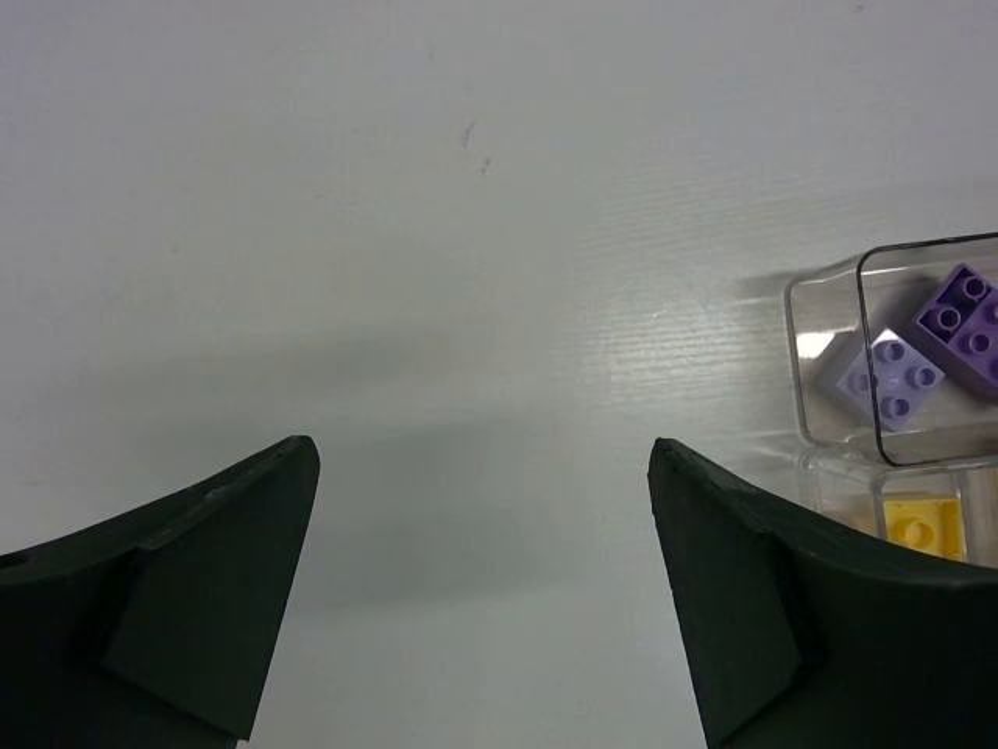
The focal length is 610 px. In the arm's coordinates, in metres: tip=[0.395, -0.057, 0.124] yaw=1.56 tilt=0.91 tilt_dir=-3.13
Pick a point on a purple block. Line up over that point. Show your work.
Purple block: at (955, 326)
Going straight down, the gripper lands at: (501, 427)
Error right in the image ≈ 0.184 m
Error up in the image ≈ 0.040 m
Image right, in the arm's axes = (cos(yaw), sin(yaw)) = (cos(1.56), sin(1.56)) = (0.011, 1.000)
Image up, in the arm's axes = (-sin(yaw), cos(yaw)) = (-1.000, 0.011)
Move = error right × image right + error up × image up = 0.184 × (0.011, 1.000) + 0.040 × (-1.000, 0.011) = (-0.038, 0.184) m
New position = tip + move = (0.395, -0.057) + (-0.038, 0.184) = (0.357, 0.127) m
Length of the move = √((-0.038)² + 0.184²) = 0.188 m
Already lined up (within 0.02 m)? 0.188 ≥ 0.02, so no
